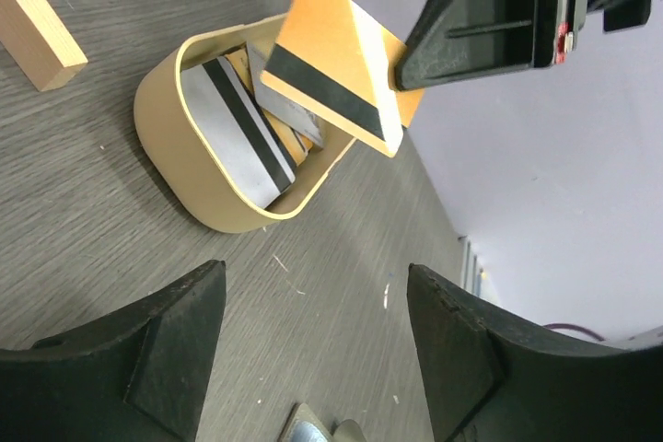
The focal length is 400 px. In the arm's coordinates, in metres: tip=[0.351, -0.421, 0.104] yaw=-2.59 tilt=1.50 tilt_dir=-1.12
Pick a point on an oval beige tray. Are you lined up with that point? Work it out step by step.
Oval beige tray: at (177, 147)
Where the gripper would land, going straight down: (180, 316)
Offset right in the image ≈ -0.039 m
Offset up in the image ≈ 0.062 m
Image right, in the arm's axes = (cos(yaw), sin(yaw)) = (cos(-2.59), sin(-2.59)) = (-0.852, -0.524)
Image up, in the arm's axes = (-sin(yaw), cos(yaw)) = (0.524, -0.852)
Move = offset right × image right + offset up × image up = -0.039 × (-0.852, -0.524) + 0.062 × (0.524, -0.852) = (0.066, -0.032) m
Goal = tip + move = (0.351, -0.421) + (0.066, -0.032) = (0.417, -0.453) m
Length of the move = √(0.066² + (-0.032)²) = 0.073 m
Lined up (within 0.02 m)? 0.073 ≥ 0.02, so no
